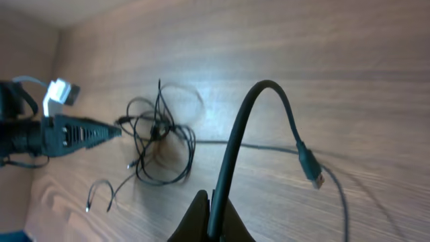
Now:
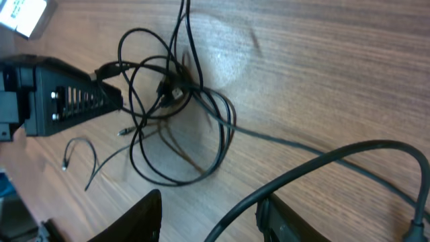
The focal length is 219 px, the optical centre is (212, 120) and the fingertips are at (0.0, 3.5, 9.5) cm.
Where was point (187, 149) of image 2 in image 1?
[171, 164]
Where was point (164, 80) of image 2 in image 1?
[154, 125]
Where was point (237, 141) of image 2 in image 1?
[197, 149]
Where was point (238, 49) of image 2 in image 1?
[191, 100]
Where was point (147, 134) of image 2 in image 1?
[146, 162]
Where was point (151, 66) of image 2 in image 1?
[146, 117]
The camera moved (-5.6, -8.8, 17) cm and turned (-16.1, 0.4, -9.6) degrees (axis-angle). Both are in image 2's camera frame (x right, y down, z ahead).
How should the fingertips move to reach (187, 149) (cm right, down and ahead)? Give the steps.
Same point in image 1: (171, 164)
Lens distortion: small
Without the rotation = (171, 164) rotated by (16.1, -0.4, 9.6) degrees = (168, 95)
Disparity in y = 95 − 149 = -54 px
Pixels from centre = 95 − 120 = -25 px
Depth = (focal length × move down − pixels from centre × move ahead) / disparity = (219 × (-8.8) − (-25) × 17) / (-54) = (-1927.2 − (-425)) / (-54) = -1502.2 / (-54) = 27.8 cm
Right of the camera = (x − centre x) × depth / focal length = (187 − 212) × 27.8 / 219 = -3.2 cm
Down from the camera = (y − centre y) × depth / focal length = (149 − 120) × 27.8 / 219 = 3.7 cm
From the fingertips = (right, down, depth) − fingertips = (-3.2, 3.7, 27.8) − (0.0, 3.5, 9.5) = (-3.2, 0.2, 18.3) cm
Between the fingers? no
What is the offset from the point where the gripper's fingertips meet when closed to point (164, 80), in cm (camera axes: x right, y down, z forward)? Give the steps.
Same point in image 1: (154, 125)
Lens distortion: small
Without the rotation = (154, 125) rotated by (16.1, -0.4, 9.6) degrees = (155, 52)
Disparity in y = 52 − 80 = -28 px
Pixels from centre = 52 − 120 = -68 px
Depth = (focal length × move down − pixels from centre × move ahead) / disparity = (219 × (-8.8) − (-68) × 17) / (-28) = (-1927.2 − (-1156)) / (-28) = -771.2 / (-28) = 27.5 cm
Right of the camera = (x − centre x) × depth / focal length = (164 − 212) × 27.5 / 219 = -6.0 cm
Down from the camera = (y − centre y) × depth / focal length = (80 − 120) × 27.5 / 219 = -5.0 cm
From the fingertips = (right, down, depth) − fingertips = (-6.0, -5.0, 27.5) − (0.0, 3.5, 9.5) = (-6.0, -8.5, 18.0) cm
Between the fingers? no
